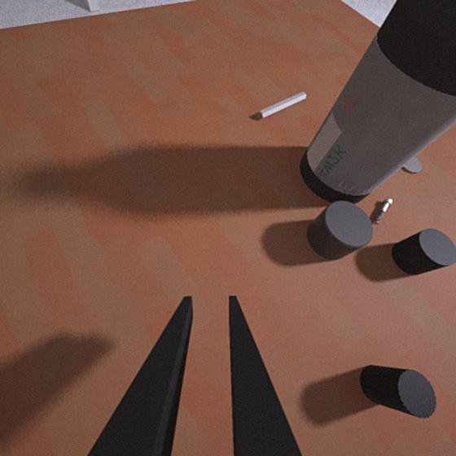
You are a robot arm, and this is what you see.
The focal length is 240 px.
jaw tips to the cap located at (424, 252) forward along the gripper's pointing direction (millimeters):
52
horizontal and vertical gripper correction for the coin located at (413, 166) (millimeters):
right: 187; up: 51
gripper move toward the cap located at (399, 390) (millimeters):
right: 90; down: 45; back: 6
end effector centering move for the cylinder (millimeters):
right: 80; up: 16
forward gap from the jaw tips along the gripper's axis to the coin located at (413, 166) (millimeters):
140
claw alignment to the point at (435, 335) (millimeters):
right: 147; down: 53
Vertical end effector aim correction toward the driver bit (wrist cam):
up
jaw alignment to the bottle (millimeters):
right: 92; up: 87
